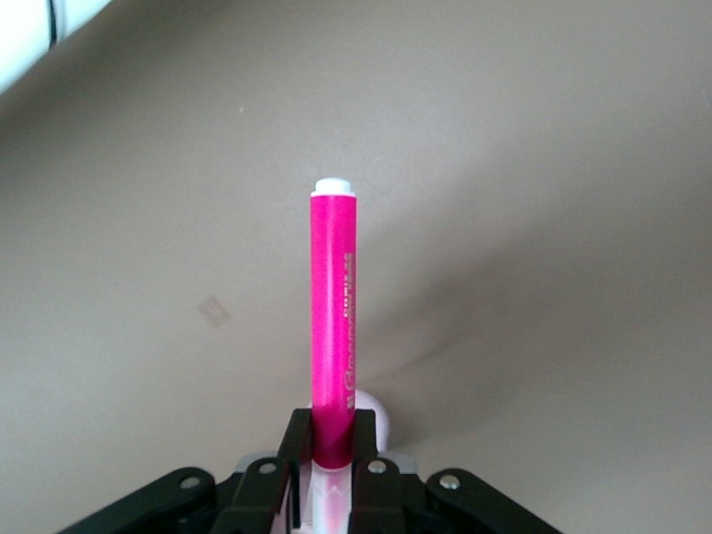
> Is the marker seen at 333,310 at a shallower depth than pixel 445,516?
no
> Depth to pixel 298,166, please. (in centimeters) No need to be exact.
Depth: 38 centimeters.
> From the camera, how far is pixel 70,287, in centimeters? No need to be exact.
Approximately 43 centimeters.
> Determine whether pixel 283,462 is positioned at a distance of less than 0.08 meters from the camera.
no
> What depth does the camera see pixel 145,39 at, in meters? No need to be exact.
That's 0.38 meters.
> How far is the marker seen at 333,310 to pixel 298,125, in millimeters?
I'd say 279 millimeters.
